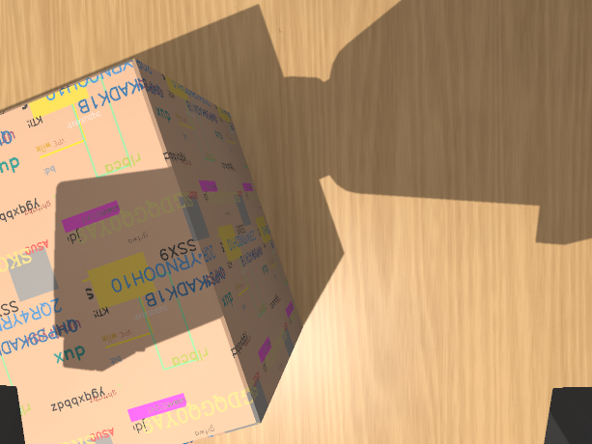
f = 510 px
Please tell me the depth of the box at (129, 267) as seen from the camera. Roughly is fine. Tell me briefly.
Somewhere near 128 mm.
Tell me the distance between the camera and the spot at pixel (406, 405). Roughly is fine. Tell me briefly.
The spot at pixel (406, 405) sits about 213 mm away.
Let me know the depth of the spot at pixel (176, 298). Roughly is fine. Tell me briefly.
Depth: 127 mm.
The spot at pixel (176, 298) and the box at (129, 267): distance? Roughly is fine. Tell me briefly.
14 mm or so.
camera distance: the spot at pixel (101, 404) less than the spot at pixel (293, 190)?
yes
